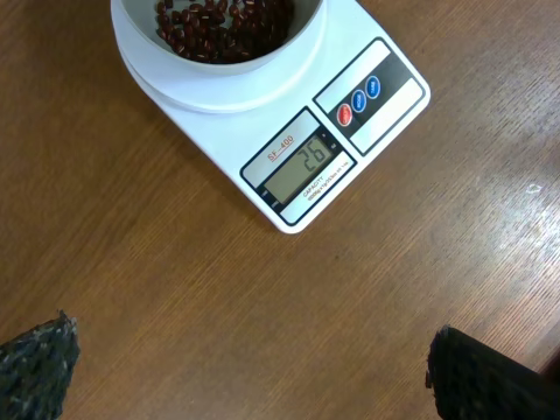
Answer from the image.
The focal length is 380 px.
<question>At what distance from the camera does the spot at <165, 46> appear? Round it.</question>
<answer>Approx. 24 cm.</answer>
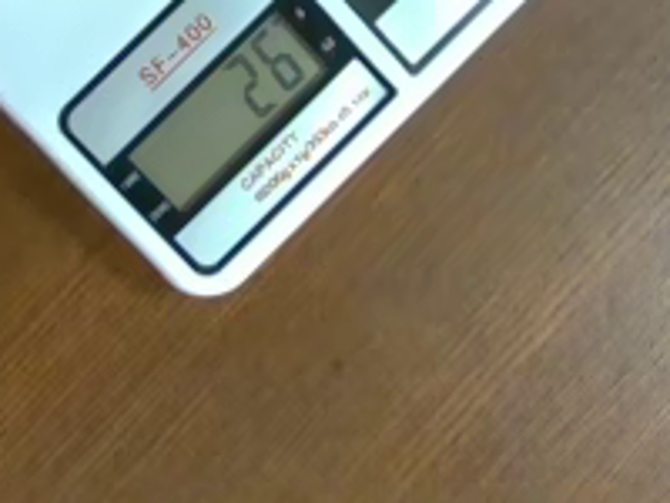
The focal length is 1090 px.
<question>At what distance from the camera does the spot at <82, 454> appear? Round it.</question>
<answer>Approx. 28 cm.</answer>
